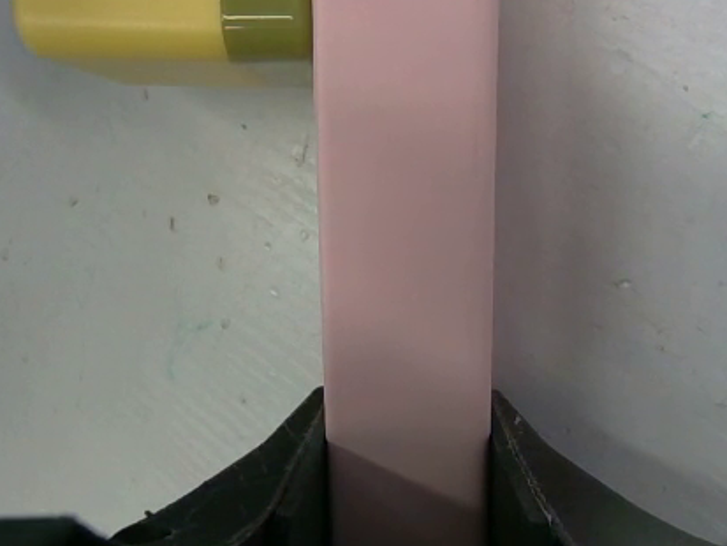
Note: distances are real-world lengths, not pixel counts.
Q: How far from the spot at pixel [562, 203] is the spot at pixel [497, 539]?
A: 66 millimetres.
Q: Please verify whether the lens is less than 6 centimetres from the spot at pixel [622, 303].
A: No.
